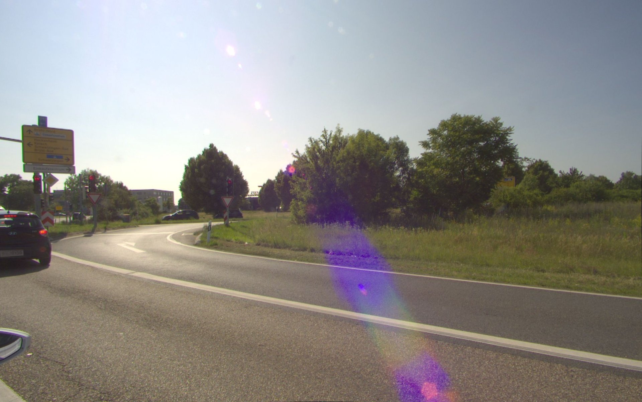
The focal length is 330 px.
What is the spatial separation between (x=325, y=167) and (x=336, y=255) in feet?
45.9

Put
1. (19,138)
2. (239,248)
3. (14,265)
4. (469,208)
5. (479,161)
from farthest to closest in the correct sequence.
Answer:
(479,161) → (469,208) → (19,138) → (239,248) → (14,265)

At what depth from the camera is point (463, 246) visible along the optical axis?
11.6m

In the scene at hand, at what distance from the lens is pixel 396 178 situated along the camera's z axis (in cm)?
2999

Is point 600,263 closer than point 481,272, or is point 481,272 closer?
point 481,272

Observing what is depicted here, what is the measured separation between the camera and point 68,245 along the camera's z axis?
13766 mm

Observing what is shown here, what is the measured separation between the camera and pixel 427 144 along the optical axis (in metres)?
33.4

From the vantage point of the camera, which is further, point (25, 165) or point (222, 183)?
point (222, 183)

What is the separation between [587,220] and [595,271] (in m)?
15.9

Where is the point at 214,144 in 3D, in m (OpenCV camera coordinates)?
(-15.87, -8.94, 48.57)

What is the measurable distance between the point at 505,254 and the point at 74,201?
68582 millimetres

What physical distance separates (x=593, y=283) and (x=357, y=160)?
16534 millimetres

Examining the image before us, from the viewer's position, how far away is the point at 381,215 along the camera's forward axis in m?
24.1

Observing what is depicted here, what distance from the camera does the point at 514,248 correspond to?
10931 millimetres

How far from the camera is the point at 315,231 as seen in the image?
656 inches

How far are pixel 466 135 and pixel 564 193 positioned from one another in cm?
2560

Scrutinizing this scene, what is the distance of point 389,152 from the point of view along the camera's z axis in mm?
24870

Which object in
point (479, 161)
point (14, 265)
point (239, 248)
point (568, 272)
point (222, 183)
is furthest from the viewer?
point (222, 183)

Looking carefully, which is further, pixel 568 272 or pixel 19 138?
pixel 19 138

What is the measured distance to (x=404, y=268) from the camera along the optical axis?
8.67 meters

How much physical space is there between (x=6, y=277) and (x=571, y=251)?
15.2 m

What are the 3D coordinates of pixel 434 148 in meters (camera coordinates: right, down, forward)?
(11.78, -5.85, 34.14)

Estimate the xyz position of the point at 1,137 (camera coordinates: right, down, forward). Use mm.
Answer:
(-18910, -3926, 19385)
